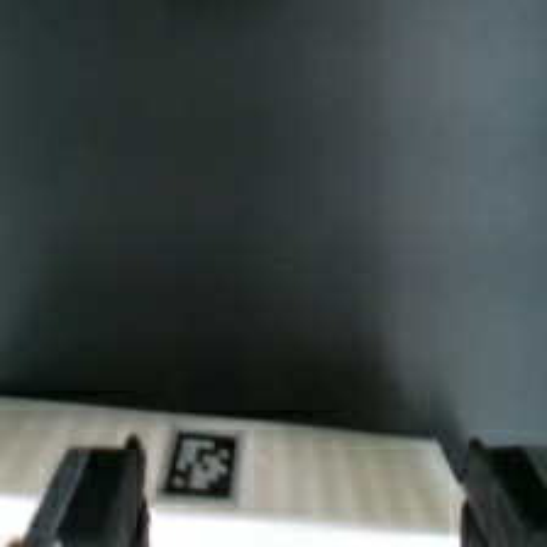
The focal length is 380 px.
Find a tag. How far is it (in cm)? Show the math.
Position in the image: (208, 460)
Edges: (172, 461), (232, 468)
Size in the image = √((232 − 172)² + (468 − 461)²) = 60 px
Physical size ≈ 1.9 cm
Depth = focal length × physical size ÷ size in the image = 380 × 1.9 ÷ 60 = 12.0 cm
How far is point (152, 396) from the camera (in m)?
0.137
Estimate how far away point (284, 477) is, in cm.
12.0
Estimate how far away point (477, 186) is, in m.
0.129
